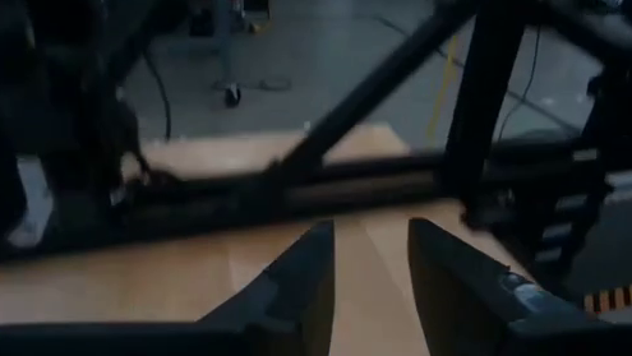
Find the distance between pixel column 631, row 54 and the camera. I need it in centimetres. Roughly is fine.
45cm.
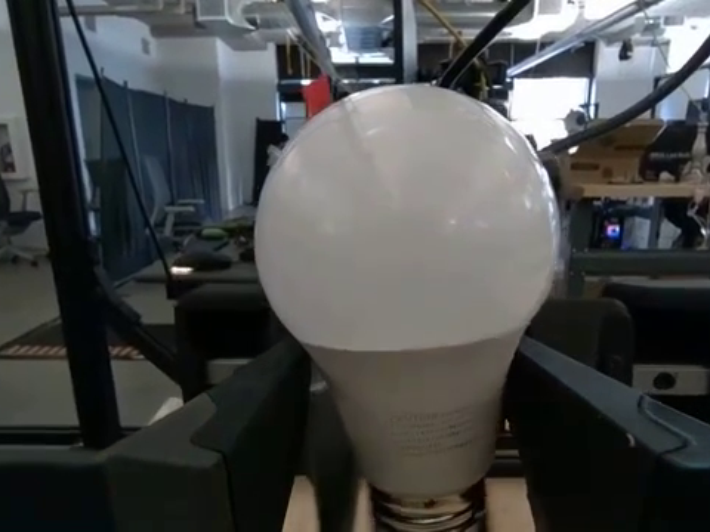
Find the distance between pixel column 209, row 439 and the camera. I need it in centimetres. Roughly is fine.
6cm.
